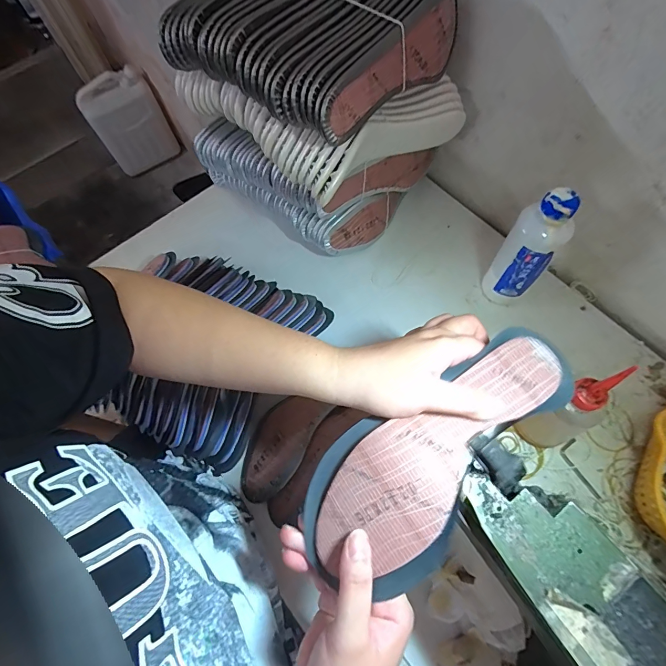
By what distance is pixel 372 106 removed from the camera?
0.358m

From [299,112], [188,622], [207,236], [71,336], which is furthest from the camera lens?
[207,236]

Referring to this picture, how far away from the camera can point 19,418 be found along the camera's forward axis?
0.250 metres

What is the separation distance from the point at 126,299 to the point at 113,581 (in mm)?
194

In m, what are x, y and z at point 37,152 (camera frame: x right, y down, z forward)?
(-1.104, -0.673, 1.436)

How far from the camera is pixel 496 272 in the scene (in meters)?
0.477

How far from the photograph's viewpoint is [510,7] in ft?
1.209

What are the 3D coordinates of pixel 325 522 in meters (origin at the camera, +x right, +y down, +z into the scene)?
(-0.005, 0.136, 0.277)

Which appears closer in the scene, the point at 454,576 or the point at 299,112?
the point at 299,112

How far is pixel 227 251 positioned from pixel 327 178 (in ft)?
0.832

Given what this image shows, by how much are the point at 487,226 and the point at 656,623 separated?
478 mm

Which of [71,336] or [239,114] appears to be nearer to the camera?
[71,336]

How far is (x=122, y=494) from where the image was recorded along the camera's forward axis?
223mm

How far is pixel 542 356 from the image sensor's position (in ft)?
0.983

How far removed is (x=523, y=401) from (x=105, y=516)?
281 mm

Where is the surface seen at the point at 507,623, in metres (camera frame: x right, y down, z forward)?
(0.172, 0.287, 0.381)

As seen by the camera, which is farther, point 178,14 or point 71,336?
point 178,14

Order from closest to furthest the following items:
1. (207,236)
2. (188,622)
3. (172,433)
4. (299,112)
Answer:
(188,622) → (299,112) → (172,433) → (207,236)

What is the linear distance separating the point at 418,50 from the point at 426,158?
0.170 m

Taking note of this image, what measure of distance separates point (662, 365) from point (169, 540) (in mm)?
562

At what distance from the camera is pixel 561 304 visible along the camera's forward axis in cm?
51.1

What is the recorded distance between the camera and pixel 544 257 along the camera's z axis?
0.410 metres

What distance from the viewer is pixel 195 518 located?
0.330 m
